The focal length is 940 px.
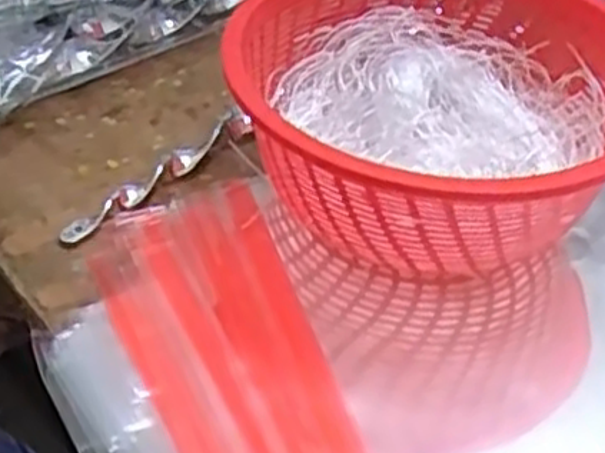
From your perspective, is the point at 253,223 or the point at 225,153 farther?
the point at 225,153

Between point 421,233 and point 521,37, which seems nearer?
point 421,233

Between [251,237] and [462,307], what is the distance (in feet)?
0.318

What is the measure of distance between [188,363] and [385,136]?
0.142 m

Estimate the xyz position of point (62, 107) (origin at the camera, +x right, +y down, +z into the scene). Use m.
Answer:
(-0.131, -0.065, 0.502)

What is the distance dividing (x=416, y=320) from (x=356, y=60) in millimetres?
137

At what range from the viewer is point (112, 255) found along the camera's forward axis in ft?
1.353

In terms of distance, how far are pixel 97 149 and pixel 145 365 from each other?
15.4 centimetres

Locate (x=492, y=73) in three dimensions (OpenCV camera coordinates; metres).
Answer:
(0.094, -0.076, 0.477)

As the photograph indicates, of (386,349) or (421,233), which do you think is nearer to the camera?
(421,233)

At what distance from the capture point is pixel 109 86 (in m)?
0.516

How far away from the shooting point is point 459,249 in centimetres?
38.2

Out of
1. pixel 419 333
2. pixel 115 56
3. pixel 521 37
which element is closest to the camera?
pixel 419 333

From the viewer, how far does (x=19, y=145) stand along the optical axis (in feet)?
1.579

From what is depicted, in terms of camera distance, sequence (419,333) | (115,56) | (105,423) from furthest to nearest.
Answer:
(115,56) > (419,333) > (105,423)

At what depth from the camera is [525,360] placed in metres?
0.445

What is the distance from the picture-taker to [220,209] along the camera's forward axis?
429 mm

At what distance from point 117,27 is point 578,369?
1.013ft

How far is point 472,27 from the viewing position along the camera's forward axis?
19.02 inches

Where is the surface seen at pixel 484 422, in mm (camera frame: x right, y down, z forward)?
(83, 90, 447)

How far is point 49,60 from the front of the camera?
1.621 ft

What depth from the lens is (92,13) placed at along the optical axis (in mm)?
526

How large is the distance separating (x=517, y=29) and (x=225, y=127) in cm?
15.4
